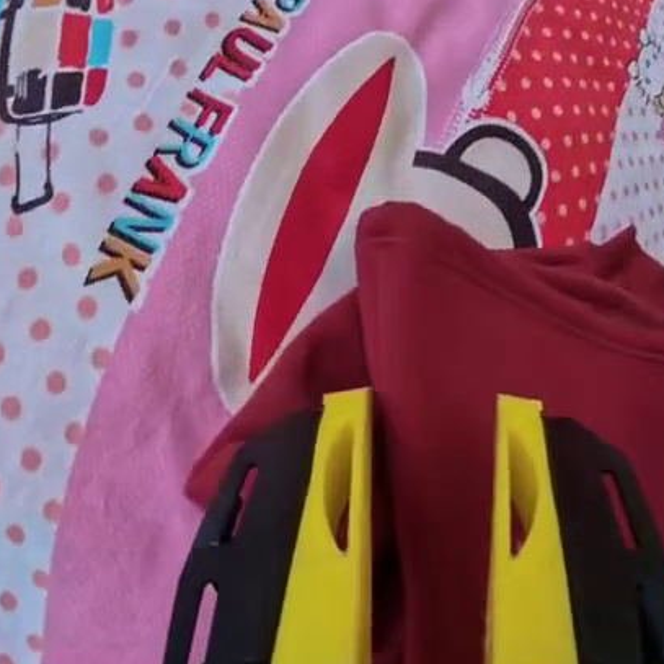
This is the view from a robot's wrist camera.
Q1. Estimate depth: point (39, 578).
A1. 6.1 inches

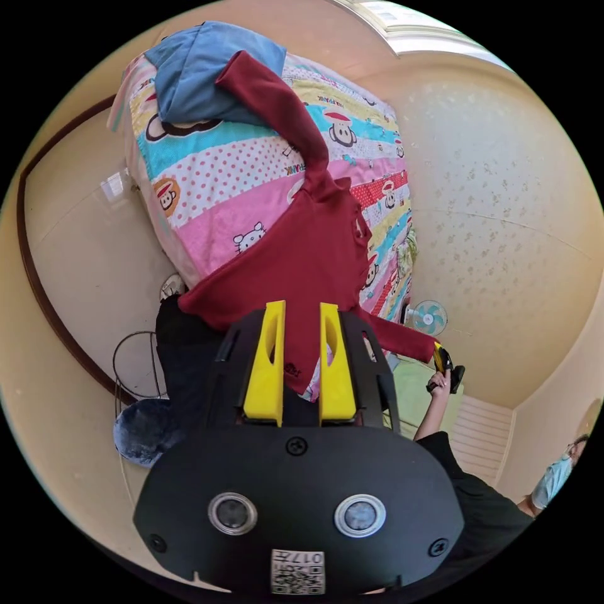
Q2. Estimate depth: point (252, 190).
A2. 12.5 inches

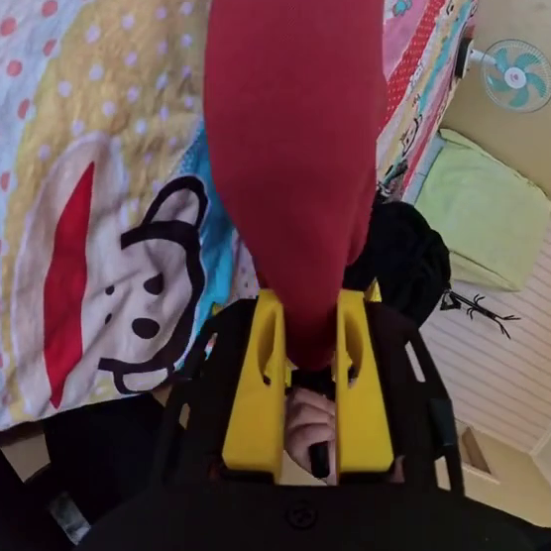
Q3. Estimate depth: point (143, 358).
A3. 8.2 inches

